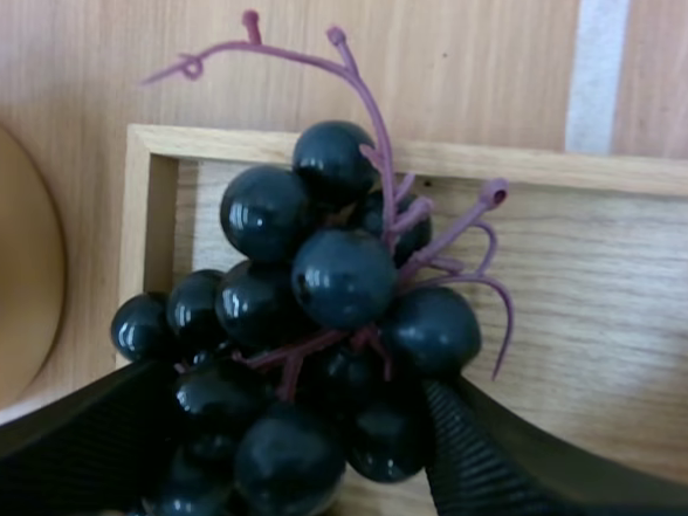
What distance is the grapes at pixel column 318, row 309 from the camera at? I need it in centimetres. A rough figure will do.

8

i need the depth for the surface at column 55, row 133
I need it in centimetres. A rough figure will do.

16

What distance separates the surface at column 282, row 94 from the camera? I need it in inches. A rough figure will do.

6

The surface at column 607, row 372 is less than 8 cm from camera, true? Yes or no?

No

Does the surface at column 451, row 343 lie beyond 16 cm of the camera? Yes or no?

No

